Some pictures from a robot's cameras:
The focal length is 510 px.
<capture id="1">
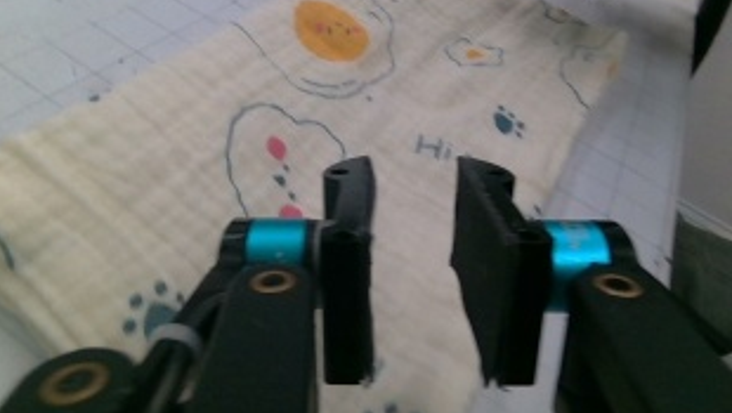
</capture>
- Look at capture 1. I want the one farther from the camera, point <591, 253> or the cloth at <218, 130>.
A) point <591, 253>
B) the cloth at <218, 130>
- B
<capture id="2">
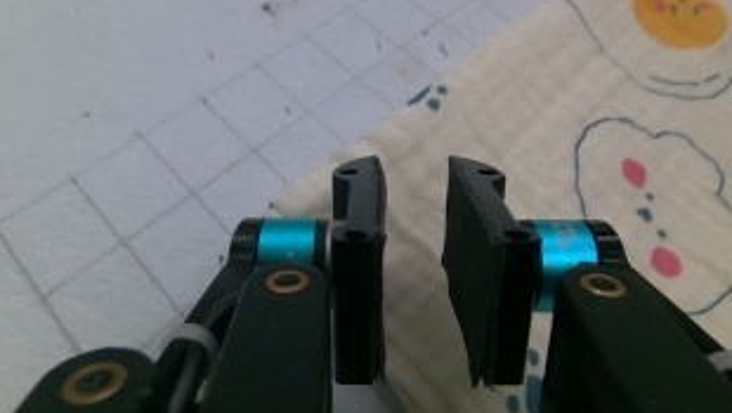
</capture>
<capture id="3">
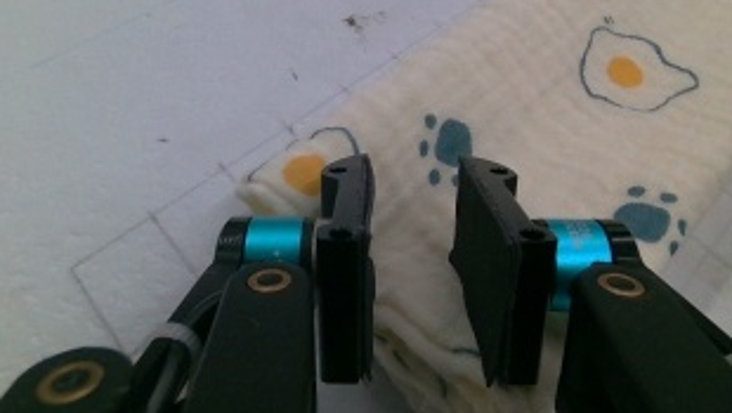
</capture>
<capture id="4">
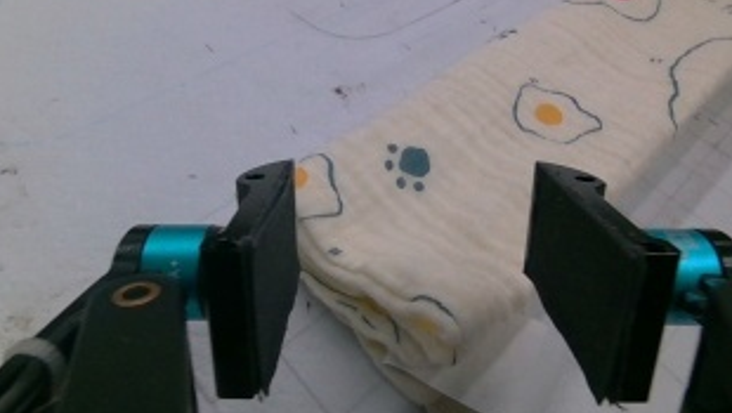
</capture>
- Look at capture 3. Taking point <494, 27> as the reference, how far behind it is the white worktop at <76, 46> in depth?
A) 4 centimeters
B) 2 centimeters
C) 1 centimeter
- B
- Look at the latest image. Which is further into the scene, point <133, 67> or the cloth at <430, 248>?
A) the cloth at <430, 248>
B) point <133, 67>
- B
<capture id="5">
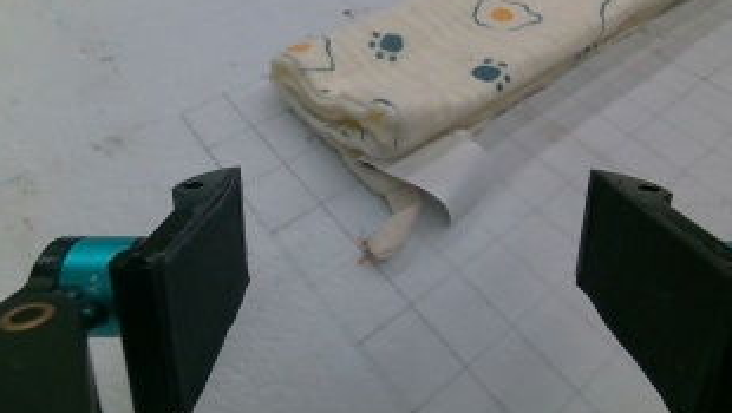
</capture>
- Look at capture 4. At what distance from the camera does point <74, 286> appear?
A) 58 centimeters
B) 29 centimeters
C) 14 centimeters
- C
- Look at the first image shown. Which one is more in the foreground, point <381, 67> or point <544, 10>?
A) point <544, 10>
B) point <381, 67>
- B
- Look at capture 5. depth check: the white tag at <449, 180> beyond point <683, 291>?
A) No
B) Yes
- B
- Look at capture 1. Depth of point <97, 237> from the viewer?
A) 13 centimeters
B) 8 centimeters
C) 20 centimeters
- A
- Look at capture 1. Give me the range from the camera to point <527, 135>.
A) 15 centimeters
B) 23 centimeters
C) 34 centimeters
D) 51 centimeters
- B
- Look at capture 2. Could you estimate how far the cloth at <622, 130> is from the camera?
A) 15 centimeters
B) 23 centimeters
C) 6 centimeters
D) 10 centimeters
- A
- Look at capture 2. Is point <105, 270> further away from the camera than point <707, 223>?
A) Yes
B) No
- B
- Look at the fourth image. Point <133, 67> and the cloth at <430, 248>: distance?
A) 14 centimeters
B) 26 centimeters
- A
